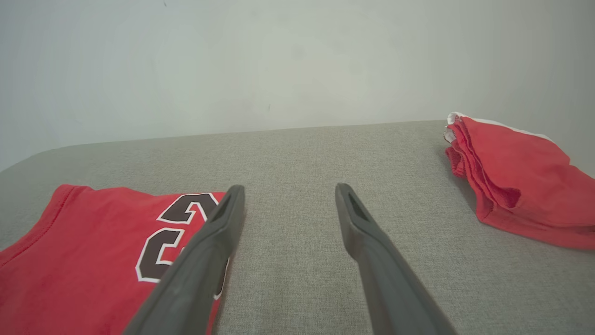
Input: What's the z-distance of the spot at pixel <293, 218> from the camera? Give it in cm.
Output: 23.6 cm.
Input: The spot at pixel <86, 312> closer than the spot at pixel <64, 52>? (Y/N)
Output: Y.
Input: how far away is the spot at pixel <241, 144> from the camera in this shot
Give it in cm.
Output: 38.8 cm.
Input: How far back from the lens is the spot at pixel <480, 308>? Give it in cm.
Output: 15.9 cm.
Input: Taking 49 cm as the threshold, is the spot at pixel <393, 220> beyond it from the camera? (Y/N)
Output: N.
Input: Depth estimate for the spot at pixel <121, 114>, please. Give it in cm.
Output: 60.1 cm.
Input: distance from the spot at pixel <480, 308> to the spot at pixel <121, 114>? Give it in cm.
Output: 80.0 cm.
